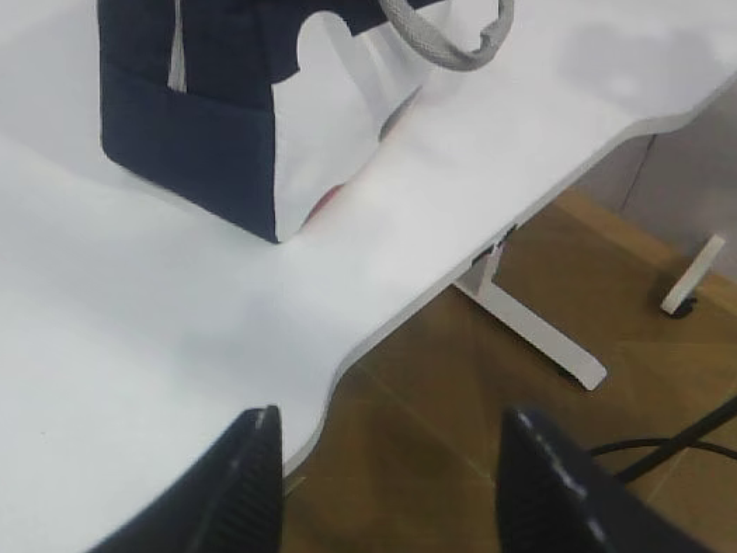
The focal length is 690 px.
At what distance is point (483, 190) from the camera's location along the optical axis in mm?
484

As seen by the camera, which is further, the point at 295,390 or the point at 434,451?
the point at 434,451

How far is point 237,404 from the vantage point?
14.74 inches

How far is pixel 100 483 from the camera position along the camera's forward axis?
34.5cm

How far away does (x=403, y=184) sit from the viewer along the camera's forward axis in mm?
483

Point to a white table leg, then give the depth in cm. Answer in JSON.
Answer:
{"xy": [525, 329], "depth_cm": 138.2}

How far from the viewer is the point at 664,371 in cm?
137.6

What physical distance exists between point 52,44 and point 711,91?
541mm

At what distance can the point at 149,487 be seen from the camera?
34.5cm

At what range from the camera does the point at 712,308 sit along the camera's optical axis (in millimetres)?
1487

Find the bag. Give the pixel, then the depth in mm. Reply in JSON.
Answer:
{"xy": [230, 87], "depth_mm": 370}

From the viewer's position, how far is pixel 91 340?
39.6cm

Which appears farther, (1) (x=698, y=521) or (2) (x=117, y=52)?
(1) (x=698, y=521)

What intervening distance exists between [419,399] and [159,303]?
3.122 feet

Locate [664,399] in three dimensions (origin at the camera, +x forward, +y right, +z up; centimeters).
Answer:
(133.4, 57.2, -23.7)

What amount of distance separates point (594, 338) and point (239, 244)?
1.124 m

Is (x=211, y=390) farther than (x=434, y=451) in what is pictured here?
No

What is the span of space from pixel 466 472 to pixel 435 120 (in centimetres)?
84.9

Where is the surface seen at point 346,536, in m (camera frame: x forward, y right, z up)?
(1.147, -0.037, -0.430)
